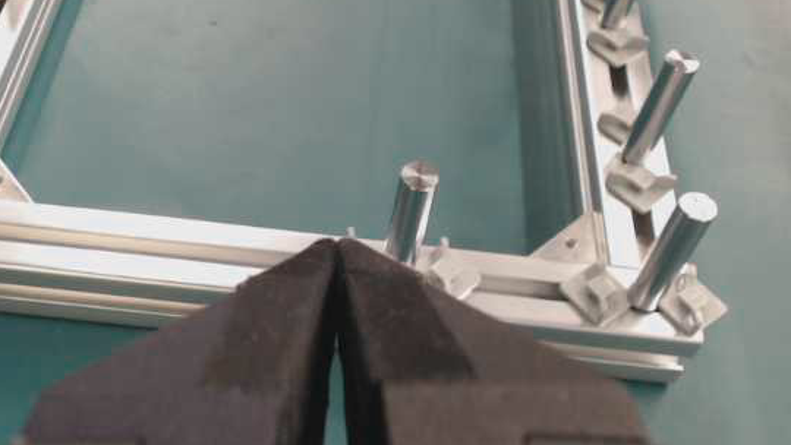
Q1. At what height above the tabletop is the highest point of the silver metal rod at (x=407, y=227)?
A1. ~8.0 cm

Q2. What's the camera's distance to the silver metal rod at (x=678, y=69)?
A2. ~34.2 cm

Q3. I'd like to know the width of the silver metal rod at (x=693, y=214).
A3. ~1.2 cm

